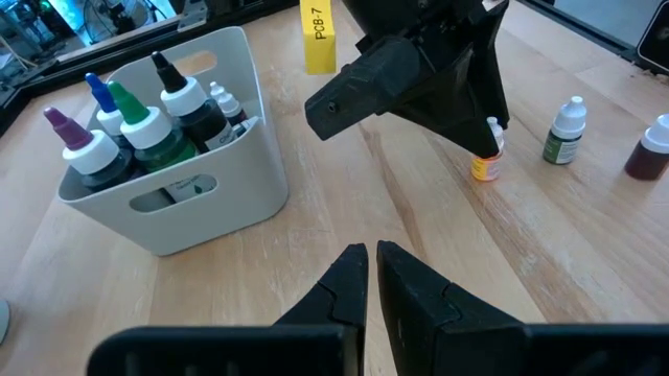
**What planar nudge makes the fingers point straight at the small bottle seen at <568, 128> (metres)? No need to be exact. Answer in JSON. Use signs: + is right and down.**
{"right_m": 0.14, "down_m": -0.02}

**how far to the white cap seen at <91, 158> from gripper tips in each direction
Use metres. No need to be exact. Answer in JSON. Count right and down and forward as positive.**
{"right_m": -0.16, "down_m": 0.00, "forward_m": 0.10}

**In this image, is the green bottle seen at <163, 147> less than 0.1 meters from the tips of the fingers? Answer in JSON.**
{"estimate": false}

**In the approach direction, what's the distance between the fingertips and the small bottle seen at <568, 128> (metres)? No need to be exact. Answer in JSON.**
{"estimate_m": 0.12}

